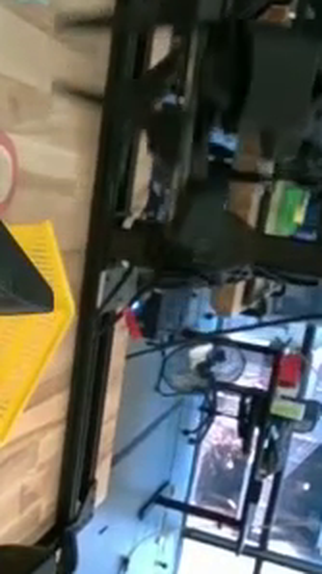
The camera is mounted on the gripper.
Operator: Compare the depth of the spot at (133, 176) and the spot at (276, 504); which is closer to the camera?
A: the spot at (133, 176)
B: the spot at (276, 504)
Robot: A
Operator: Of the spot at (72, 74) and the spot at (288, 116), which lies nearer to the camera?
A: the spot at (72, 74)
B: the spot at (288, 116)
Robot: B
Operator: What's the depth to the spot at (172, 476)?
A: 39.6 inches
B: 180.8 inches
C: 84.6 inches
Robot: B
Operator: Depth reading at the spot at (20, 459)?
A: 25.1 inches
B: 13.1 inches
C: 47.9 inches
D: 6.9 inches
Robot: A
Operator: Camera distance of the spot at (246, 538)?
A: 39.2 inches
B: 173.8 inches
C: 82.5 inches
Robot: B
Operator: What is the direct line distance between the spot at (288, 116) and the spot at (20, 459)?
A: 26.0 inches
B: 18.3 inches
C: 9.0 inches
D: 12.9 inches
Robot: B
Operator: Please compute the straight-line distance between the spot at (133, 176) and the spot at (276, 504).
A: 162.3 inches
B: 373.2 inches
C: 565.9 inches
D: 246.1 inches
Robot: A
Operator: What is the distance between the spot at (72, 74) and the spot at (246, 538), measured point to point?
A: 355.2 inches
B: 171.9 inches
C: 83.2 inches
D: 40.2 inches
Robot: B
